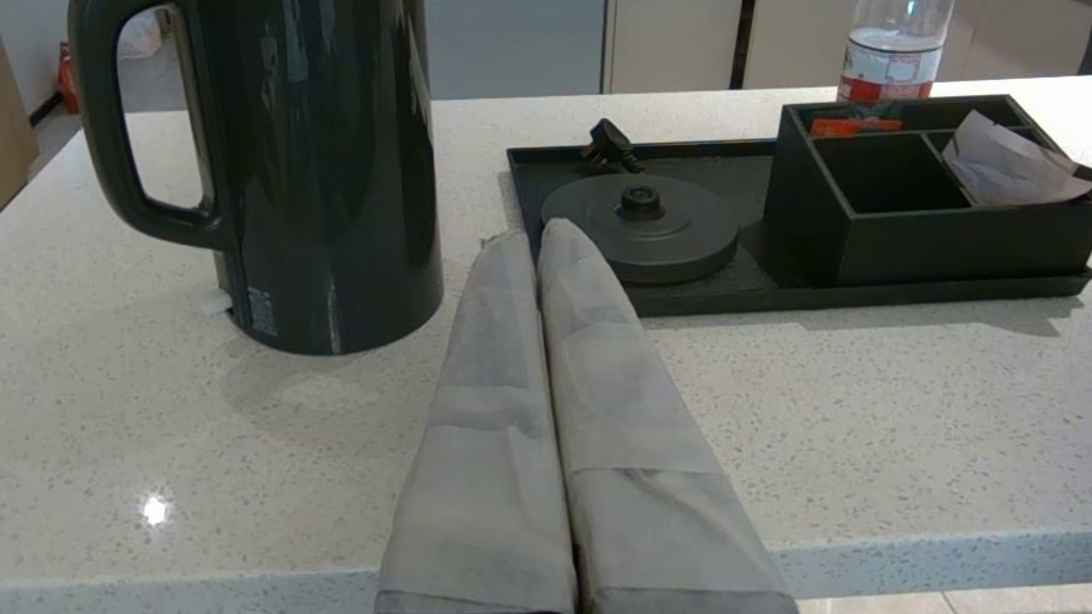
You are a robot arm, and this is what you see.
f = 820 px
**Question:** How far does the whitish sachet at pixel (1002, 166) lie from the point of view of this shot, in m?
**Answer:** The depth is 0.504 meters.

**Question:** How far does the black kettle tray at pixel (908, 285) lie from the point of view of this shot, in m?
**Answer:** The depth is 0.516 meters.

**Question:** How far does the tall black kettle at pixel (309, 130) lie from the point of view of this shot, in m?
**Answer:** The depth is 0.418 meters.

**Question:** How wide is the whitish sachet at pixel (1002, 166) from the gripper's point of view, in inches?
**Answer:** The whitish sachet at pixel (1002, 166): about 1.6 inches.

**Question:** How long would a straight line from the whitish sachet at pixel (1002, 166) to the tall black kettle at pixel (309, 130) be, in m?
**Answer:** Looks like 0.424 meters.

